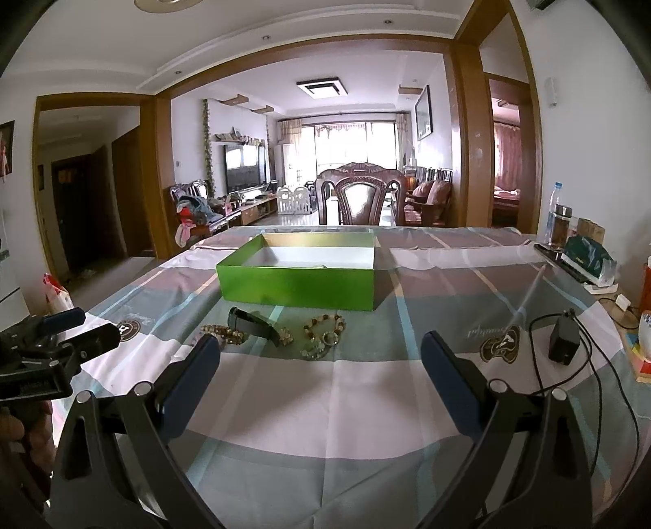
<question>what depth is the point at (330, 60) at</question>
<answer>Roughly 2574 millimetres.</answer>
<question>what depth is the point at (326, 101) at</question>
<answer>Roughly 4656 millimetres.</answer>
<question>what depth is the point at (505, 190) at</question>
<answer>Roughly 4159 millimetres.</answer>
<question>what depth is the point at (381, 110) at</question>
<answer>Roughly 4896 millimetres.</answer>
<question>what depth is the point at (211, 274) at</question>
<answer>Roughly 568 millimetres.</answer>
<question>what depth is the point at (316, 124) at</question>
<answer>Roughly 5245 millimetres.</answer>
